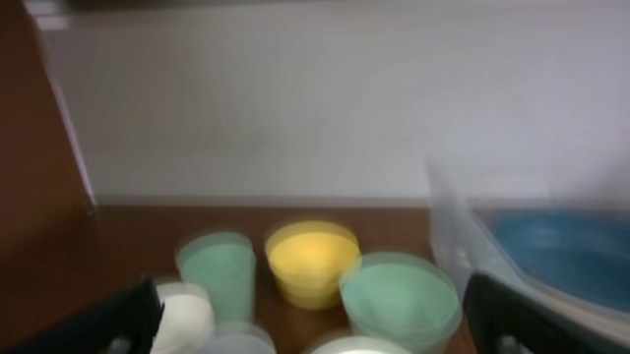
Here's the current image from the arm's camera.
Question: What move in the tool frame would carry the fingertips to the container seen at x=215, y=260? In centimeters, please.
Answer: 11.8 left, then 17.8 down, then 22.1 forward

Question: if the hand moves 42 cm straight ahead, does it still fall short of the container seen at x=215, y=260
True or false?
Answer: False.

